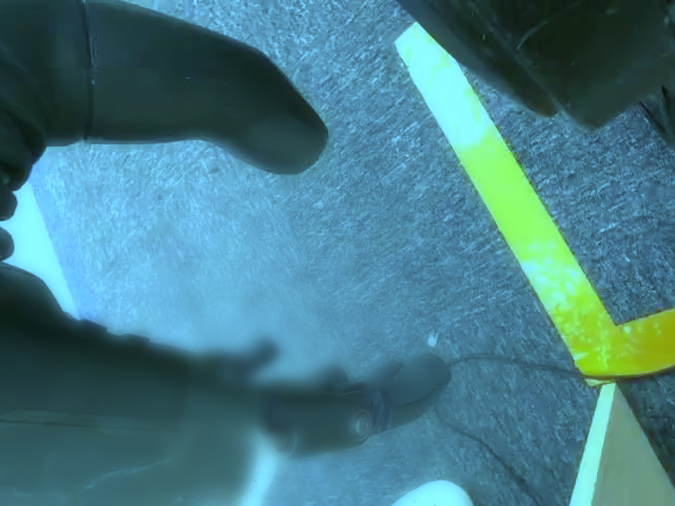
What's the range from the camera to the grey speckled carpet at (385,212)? 0.708 m
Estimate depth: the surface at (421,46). 0.636 m
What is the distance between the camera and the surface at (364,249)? 0.739 m
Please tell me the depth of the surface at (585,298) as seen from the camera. 0.573 m
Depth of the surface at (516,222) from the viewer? 0.604 m
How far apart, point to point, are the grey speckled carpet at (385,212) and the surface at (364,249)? 0.072 m
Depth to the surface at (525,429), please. 0.643 m
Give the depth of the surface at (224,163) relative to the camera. 0.882 m
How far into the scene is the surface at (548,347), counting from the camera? 0.607 m
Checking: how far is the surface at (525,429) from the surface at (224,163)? 0.685 m
